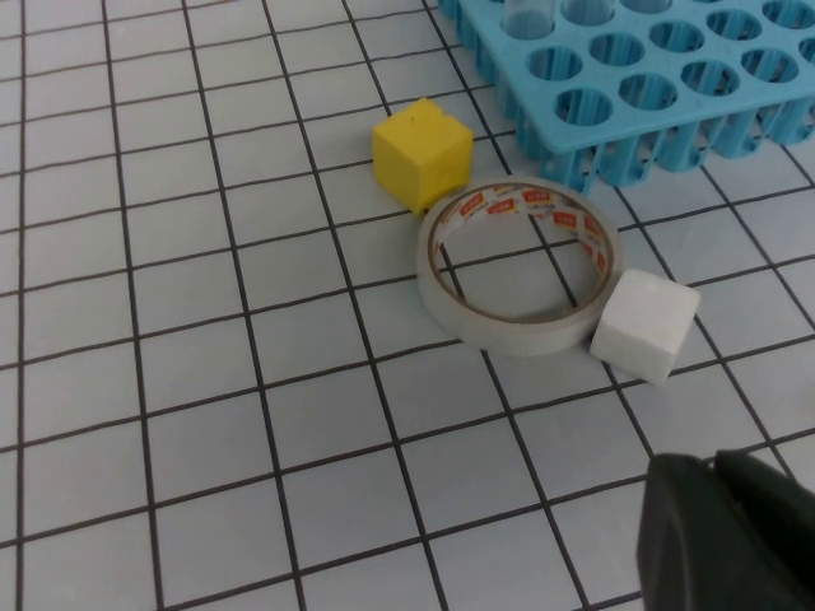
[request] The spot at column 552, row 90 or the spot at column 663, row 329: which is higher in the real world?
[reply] the spot at column 552, row 90
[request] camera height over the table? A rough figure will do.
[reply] 0.29 m
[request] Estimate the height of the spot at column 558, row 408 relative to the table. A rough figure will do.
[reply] 0.00 m
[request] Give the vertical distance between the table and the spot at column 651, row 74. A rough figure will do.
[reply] 0.05 m
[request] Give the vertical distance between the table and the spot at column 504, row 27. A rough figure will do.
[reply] 0.05 m
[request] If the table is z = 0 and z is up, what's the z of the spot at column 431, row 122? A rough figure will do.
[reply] 0.04 m
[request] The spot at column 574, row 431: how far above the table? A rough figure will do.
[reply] 0.00 m
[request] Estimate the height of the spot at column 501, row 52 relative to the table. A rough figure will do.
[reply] 0.05 m
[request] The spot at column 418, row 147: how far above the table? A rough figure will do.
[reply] 0.04 m
